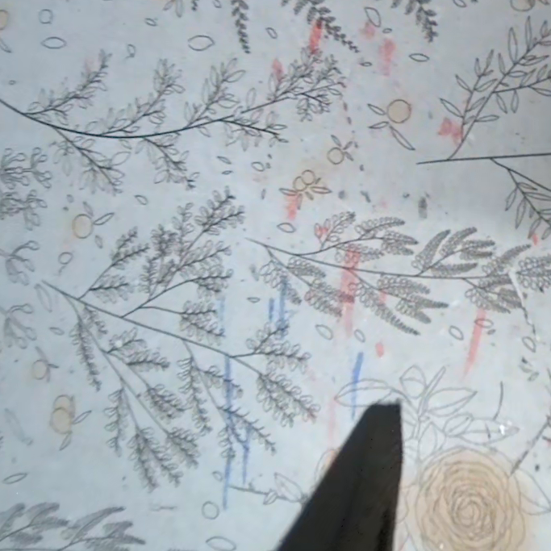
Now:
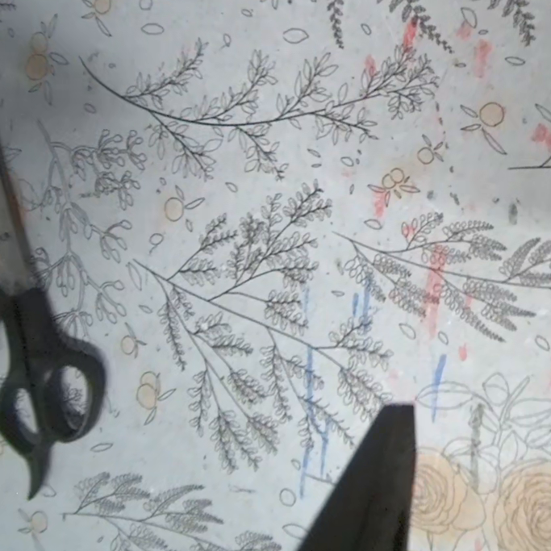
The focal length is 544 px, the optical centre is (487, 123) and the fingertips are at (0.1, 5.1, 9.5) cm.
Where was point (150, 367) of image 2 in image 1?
[63, 390]
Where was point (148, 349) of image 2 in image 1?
[60, 372]
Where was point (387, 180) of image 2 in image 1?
[298, 182]
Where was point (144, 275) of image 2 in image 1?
[54, 296]
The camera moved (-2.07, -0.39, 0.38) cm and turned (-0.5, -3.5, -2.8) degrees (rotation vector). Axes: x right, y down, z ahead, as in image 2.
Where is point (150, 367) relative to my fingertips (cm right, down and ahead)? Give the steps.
In image 1: (63, 390)
Lens distortion: small
Corrected for the turn = (63, 390) rotated by (0.5, 3.5, 2.8) degrees = (104, 353)
Disparity in x = 104 - 150 = -46 px
Pixels from centre = 104 - 487 = -383 px
Depth = (focal length * move right - pixels from centre * move ahead) / disparity = (544 * (-2.07) - (-383) * 0.38) / (-46) = (-1126.08 - (-145.54)) / (-46) = -980.54 / (-46) = 21.3 cm
Right of the camera ≈ -13.2 cm
Down from the camera ≈ 9.0 cm
Offset = (right, down, depth) - fingertips = (-13.2, 9.0, 21.3) - (0.1, 5.1, 9.5) = (-13.3, 3.9, 11.8) cm
Would the fingertips close on that exact spot? no
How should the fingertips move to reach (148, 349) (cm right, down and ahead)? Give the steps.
In image 1: (60, 372)
Lens distortion: small
Corrected for the turn = (60, 372) rotated by (0.5, 3.5, 2.8) degrees = (102, 336)
Disparity in x = 102 - 148 = -46 px
Pixels from centre = 102 - 487 = -385 px
Depth = (focal length * move right - pixels from centre * move ahead) / disparity = (544 * (-2.07) - (-385) * 0.38) / (-46) = (-1126.08 - (-146.3)) / (-46) = -979.78 / (-46) = 21.3 cm
Right of the camera ≈ -13.3 cm
Down from the camera ≈ 8.3 cm
Offset = (right, down, depth) - fingertips = (-13.3, 8.3, 21.3) - (0.1, 5.1, 9.5) = (-13.4, 3.2, 11.8) cm
Would the fingertips close on that exact spot? no
